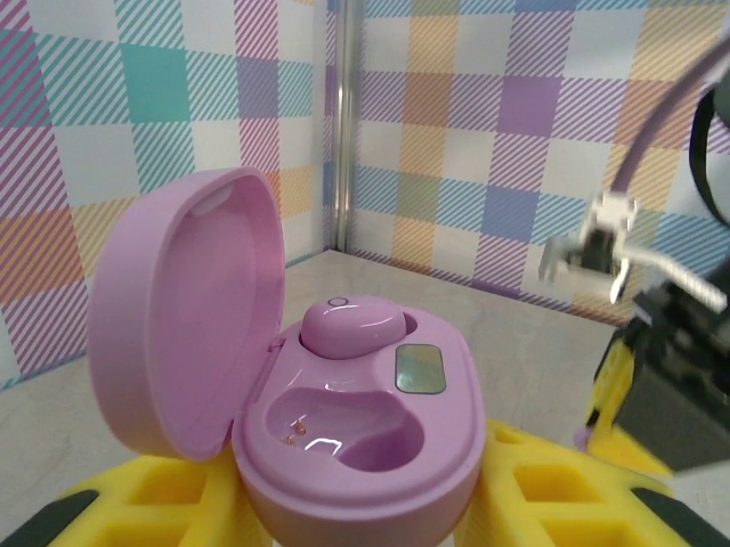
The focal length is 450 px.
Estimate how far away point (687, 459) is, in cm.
21.1
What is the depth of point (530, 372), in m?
0.538
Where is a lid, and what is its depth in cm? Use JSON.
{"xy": [186, 304], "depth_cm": 7.3}
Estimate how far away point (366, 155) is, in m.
0.890
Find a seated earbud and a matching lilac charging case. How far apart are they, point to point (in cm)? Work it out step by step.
Seated earbud: pixel (340, 327), depth ~ 8.3 cm
Matching lilac charging case: pixel (196, 370), depth ~ 7.3 cm
Gap in the image plane ~ 2.4 cm
Depth gap = 8.3 - 7.3 = 1.0 cm
Distance = sqrt(gap in the image plane**2 + depth gap**2) = sqrt(2.4**2 + 1.0**2) = 2.6 cm
